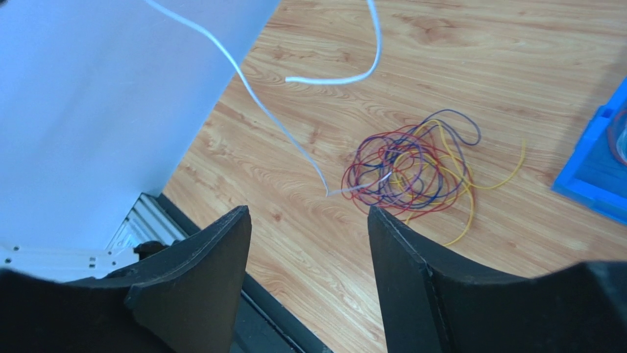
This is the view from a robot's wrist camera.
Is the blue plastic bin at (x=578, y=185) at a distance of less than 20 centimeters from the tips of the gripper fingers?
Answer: No.
